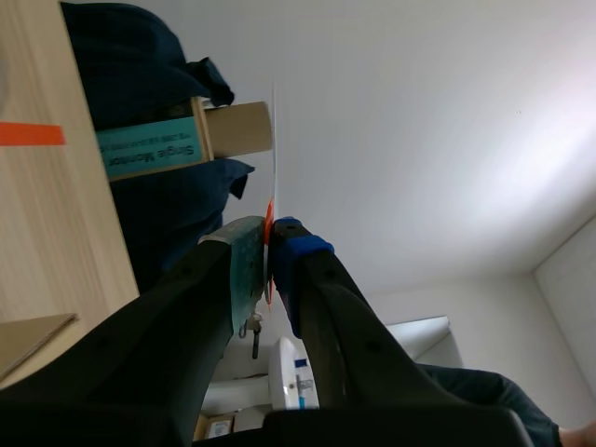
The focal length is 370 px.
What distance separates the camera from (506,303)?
8.283 ft

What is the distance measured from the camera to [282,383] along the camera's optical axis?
2.158m

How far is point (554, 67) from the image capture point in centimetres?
109.0

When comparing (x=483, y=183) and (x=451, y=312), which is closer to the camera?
(x=483, y=183)

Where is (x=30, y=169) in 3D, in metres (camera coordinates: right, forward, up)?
(-0.247, 0.324, 0.047)

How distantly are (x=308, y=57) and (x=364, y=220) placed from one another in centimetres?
89.8

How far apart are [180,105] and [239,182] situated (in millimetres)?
203

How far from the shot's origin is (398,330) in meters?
2.562

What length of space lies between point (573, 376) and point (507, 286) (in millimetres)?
662

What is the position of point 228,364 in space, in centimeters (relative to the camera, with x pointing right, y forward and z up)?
(-52.9, 255.8, -100.9)

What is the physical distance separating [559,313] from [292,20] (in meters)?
2.529

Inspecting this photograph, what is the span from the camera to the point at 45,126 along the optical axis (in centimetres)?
35.2

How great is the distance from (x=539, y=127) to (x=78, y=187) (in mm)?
1456

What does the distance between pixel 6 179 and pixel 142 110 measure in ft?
0.774

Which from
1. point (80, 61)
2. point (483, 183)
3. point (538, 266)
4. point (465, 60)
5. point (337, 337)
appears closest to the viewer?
point (337, 337)

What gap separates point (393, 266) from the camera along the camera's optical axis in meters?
2.222

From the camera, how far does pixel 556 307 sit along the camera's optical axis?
2.390 metres

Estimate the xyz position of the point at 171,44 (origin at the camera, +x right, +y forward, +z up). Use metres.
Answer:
(-0.203, 0.557, 0.274)

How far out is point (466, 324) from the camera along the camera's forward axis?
8.229ft

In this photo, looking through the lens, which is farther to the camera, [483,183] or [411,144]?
[483,183]

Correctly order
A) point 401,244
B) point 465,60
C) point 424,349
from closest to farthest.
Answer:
point 465,60 < point 401,244 < point 424,349

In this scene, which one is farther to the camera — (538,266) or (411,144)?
(538,266)

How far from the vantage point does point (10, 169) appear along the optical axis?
302 millimetres
